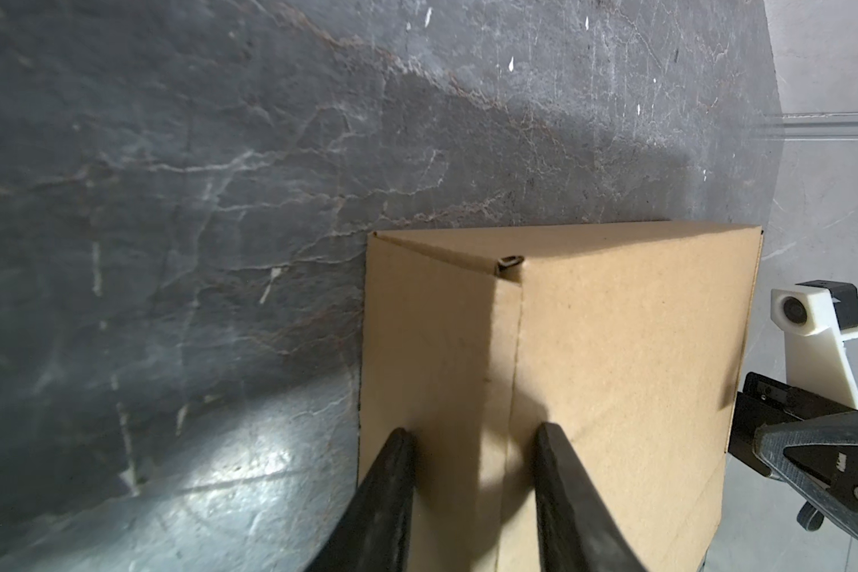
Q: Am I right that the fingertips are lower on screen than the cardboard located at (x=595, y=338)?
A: Yes.
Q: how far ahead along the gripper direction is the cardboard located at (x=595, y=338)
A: About 1.8 centimetres.
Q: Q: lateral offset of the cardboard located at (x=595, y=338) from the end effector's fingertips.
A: 3.2 centimetres right.
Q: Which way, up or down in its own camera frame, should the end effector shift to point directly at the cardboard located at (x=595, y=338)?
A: Up.
